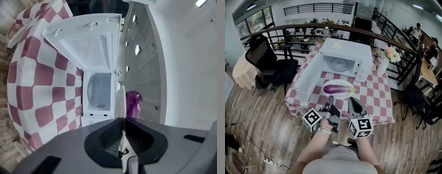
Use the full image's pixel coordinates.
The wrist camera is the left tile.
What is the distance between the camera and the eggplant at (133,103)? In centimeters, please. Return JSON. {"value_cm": 12.0}
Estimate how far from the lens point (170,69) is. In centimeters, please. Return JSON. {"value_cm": 109.5}
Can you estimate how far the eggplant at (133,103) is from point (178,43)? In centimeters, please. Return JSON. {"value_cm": 262.6}
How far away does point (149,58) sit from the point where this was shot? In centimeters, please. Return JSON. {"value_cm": 300.9}
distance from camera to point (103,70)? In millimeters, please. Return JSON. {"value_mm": 438}
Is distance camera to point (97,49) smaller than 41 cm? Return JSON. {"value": true}
